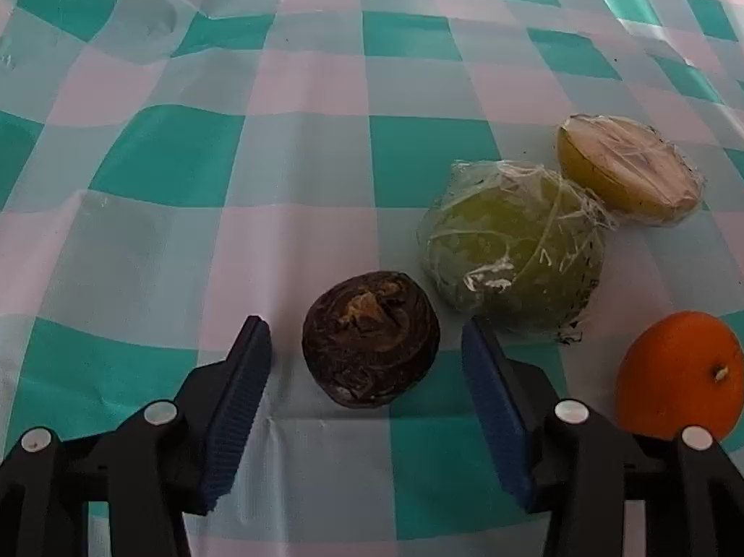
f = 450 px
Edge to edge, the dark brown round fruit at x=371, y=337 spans 3.7 cm.
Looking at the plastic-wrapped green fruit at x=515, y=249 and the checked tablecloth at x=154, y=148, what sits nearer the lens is the plastic-wrapped green fruit.
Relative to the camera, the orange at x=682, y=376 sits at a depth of 9.0 cm.
